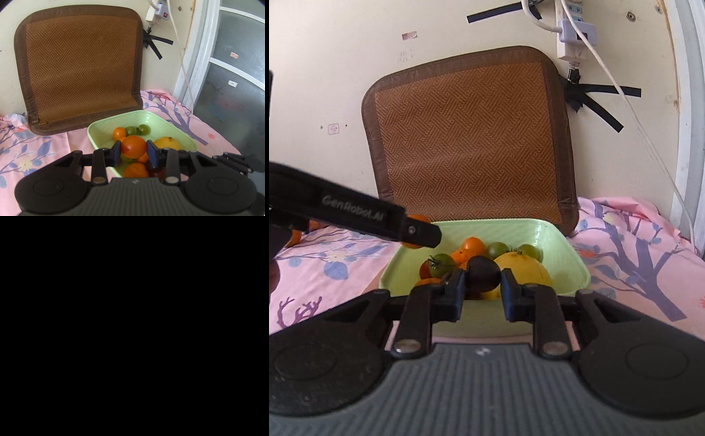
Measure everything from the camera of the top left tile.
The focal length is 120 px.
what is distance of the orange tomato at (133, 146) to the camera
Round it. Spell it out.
Fourteen centimetres.
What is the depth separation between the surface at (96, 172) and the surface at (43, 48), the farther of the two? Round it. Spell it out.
Fourteen centimetres.
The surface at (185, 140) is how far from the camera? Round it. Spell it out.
Twenty-five centimetres.
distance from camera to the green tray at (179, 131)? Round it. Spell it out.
Twenty-six centimetres.
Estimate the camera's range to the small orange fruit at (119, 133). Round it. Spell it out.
Twenty-five centimetres.
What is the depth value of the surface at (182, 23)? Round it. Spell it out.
Forty-one centimetres.
